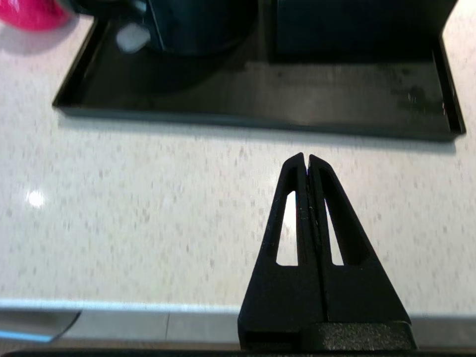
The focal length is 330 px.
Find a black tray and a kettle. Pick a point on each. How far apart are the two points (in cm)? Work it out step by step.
Black tray: pixel (374, 97), depth: about 30.8 cm
Kettle: pixel (195, 28), depth: about 29.7 cm
Offset across the image: about 17.9 cm
Depth offset = 30.8 - 29.7 = 1.1 cm
Straight-line distance = sqrt(offset across the image^2 + depth offset^2) = sqrt(17.9^2 + 1.1^2) = 17.9 cm
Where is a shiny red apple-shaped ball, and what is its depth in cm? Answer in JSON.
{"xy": [34, 15], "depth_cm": 30.6}
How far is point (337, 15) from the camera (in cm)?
29.4
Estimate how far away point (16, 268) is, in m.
0.23
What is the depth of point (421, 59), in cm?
32.9
